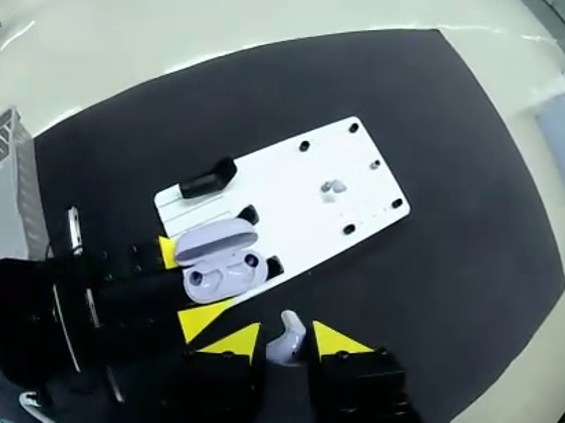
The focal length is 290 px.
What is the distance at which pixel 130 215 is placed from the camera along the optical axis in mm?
322

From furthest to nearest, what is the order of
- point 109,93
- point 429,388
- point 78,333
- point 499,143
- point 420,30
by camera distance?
1. point 420,30
2. point 499,143
3. point 109,93
4. point 429,388
5. point 78,333

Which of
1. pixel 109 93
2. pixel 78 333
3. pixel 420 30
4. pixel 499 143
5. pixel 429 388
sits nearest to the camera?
pixel 78 333

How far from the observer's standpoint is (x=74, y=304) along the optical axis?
0.139 metres

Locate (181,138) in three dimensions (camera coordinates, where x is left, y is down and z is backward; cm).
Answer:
(13.3, -9.6, -35.8)

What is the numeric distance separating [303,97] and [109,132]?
0.285 metres

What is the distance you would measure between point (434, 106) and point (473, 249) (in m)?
0.257

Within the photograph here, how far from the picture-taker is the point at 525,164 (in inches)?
17.60

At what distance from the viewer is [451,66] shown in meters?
0.482

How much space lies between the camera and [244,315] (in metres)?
0.310

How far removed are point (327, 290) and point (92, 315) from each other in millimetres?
255

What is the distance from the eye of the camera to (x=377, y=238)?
356 millimetres

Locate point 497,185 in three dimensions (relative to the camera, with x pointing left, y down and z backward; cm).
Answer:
(-38.3, -5.1, -41.6)

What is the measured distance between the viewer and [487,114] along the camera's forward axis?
46.2 centimetres

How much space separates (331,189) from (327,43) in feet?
0.924

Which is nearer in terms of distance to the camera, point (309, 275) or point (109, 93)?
point (309, 275)

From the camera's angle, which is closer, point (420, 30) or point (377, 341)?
point (377, 341)

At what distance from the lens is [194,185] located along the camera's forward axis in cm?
31.2

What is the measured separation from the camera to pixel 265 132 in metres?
0.376

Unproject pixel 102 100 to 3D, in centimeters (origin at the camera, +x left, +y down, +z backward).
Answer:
(27.8, -17.2, -36.0)

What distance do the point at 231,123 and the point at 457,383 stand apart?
1.634ft

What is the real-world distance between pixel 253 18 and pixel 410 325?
0.562 metres

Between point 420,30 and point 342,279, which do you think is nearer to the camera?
point 342,279
